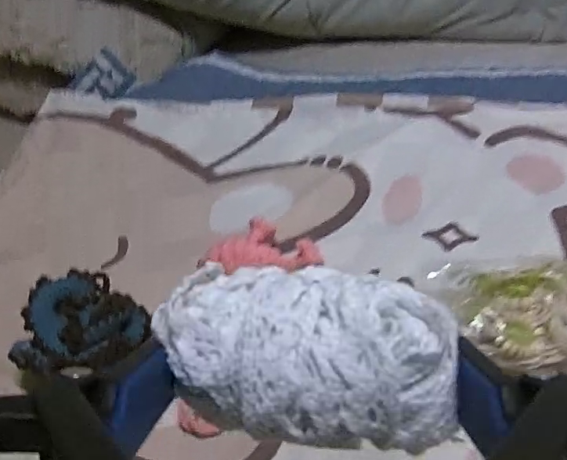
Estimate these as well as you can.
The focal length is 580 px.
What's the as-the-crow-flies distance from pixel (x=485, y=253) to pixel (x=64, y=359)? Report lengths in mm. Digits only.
271
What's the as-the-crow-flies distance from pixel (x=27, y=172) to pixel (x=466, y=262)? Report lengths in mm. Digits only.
390
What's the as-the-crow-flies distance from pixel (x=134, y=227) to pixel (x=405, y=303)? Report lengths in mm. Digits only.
369
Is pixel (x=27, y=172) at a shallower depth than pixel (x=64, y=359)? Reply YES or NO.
NO
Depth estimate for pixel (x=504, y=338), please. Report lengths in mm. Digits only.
282
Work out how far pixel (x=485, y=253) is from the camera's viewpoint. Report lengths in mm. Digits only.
364
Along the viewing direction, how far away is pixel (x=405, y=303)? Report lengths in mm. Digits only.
118
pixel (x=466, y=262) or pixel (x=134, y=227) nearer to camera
pixel (x=466, y=262)
